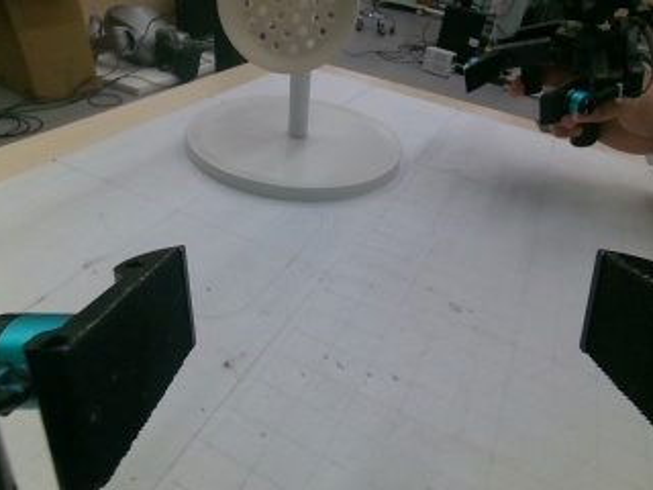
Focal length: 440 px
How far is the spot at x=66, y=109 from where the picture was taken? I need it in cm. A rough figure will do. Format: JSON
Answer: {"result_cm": 189}
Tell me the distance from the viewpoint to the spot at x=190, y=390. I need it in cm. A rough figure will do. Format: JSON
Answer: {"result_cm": 22}
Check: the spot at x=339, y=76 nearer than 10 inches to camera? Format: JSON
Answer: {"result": false}
